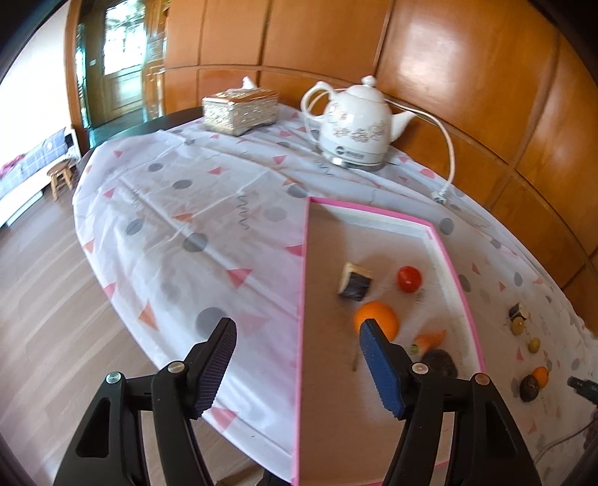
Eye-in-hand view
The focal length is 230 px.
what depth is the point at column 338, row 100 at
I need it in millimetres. 367 mm
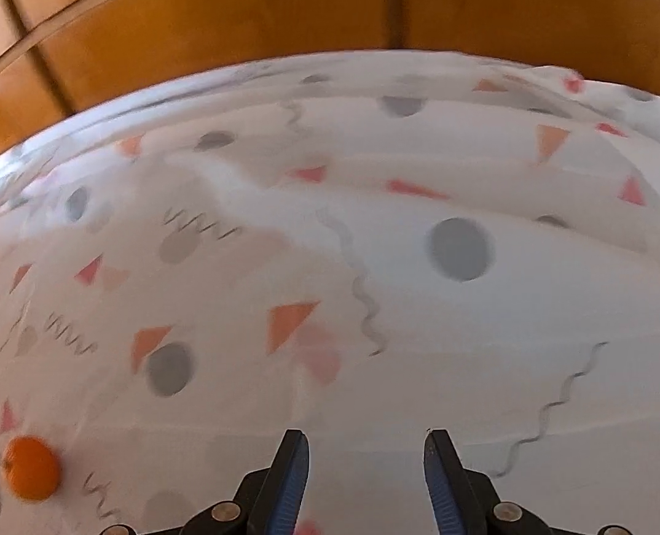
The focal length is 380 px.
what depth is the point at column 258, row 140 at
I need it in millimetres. 256 mm
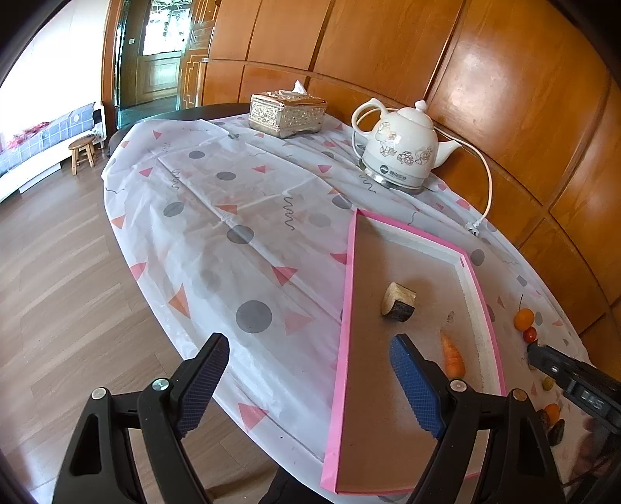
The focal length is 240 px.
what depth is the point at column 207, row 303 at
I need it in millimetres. 203 mm
